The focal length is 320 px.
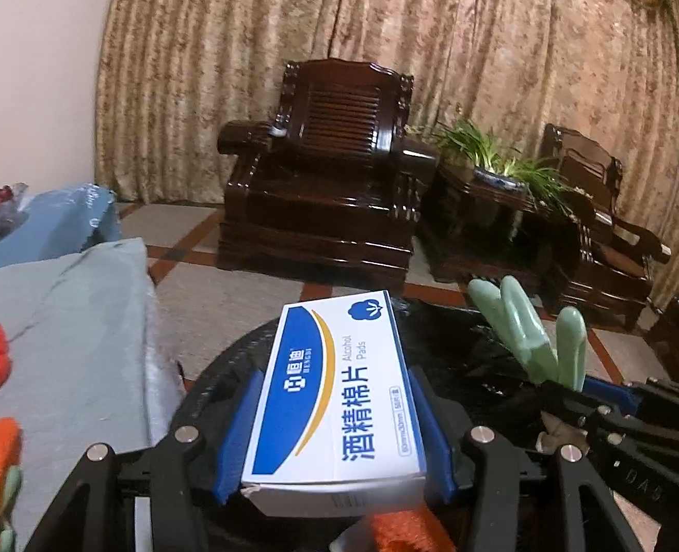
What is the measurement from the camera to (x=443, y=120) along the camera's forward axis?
1.58 meters

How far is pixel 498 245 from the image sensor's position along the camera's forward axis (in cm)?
170.9

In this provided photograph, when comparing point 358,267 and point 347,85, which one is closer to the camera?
point 358,267

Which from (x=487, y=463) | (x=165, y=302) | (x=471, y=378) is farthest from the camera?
(x=165, y=302)

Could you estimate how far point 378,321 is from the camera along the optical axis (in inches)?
5.14

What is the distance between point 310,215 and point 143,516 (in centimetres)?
113.5

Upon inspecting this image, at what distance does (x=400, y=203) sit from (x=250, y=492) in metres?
1.19

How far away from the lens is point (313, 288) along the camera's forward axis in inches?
50.70

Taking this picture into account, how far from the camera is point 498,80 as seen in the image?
147.3 centimetres

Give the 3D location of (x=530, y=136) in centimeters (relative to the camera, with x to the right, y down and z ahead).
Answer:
(119.9, -90.5, 160.3)

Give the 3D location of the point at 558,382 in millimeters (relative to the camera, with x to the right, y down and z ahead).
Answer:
(118, 55, 134)

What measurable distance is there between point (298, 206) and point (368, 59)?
43.07 inches

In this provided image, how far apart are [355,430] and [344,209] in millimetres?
1119

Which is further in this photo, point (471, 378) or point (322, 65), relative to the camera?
point (322, 65)

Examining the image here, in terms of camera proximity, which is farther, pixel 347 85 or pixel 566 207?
pixel 347 85

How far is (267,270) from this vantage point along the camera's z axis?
1362 millimetres

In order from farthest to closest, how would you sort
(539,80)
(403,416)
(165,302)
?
(539,80)
(165,302)
(403,416)

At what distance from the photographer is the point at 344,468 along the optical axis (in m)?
0.07

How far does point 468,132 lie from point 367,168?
1.866 ft

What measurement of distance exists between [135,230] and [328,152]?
1197mm

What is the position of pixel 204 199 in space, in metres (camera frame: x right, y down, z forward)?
(-0.943, -0.546, 2.041)

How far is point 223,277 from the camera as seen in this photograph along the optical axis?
1.28 meters

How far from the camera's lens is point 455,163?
5.005 feet
